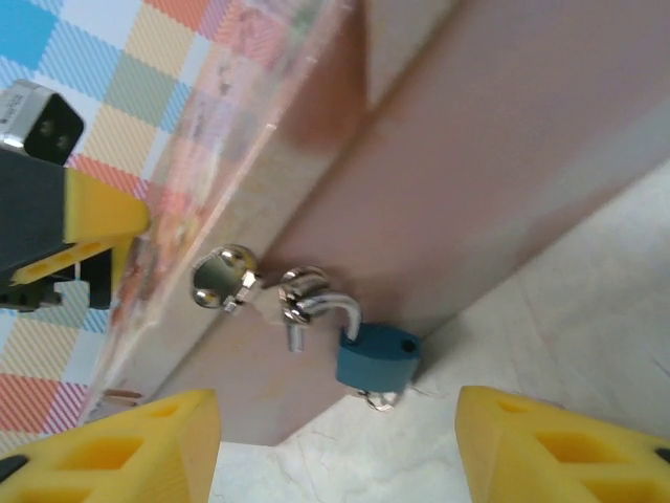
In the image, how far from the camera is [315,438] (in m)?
0.175

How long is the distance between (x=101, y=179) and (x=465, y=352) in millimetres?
678

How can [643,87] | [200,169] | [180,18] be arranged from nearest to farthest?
[643,87], [200,169], [180,18]

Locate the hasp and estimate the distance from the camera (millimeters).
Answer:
(222,278), 99 millimeters

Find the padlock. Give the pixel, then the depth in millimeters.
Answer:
(376, 357), 117 millimeters

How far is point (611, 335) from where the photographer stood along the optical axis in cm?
9.4

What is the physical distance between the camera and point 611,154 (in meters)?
0.094

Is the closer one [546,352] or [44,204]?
[546,352]

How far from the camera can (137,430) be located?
0.073 meters

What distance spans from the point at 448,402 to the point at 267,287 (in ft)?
0.219

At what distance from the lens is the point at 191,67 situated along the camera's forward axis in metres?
0.697

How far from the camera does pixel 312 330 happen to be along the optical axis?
128 mm

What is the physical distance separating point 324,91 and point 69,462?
0.076 meters

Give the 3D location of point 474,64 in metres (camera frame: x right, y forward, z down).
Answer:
(0.026, 0.075, -0.035)

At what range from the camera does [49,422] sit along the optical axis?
0.654 meters

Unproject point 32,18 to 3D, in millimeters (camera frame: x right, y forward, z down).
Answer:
(-427, 587, -337)

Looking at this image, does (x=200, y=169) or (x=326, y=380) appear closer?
(x=200, y=169)

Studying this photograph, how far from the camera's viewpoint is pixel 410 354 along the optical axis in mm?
120

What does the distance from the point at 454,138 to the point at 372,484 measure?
0.385 ft
